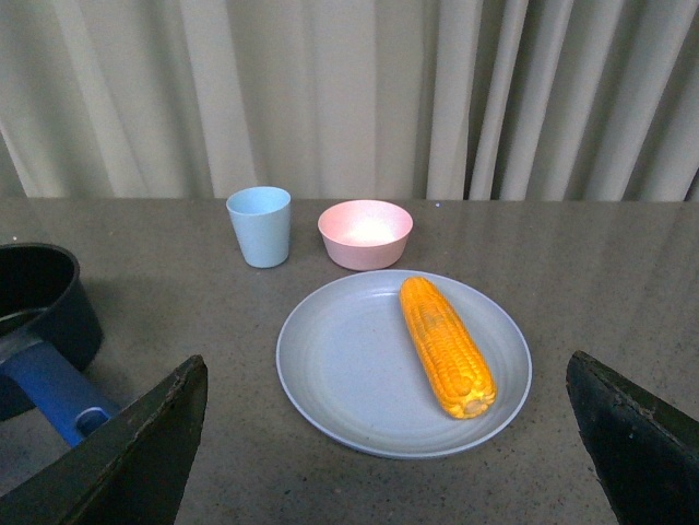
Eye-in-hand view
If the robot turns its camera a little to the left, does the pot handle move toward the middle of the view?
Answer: yes
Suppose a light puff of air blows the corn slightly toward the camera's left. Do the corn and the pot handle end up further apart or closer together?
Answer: closer together
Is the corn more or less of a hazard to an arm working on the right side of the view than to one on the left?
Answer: more
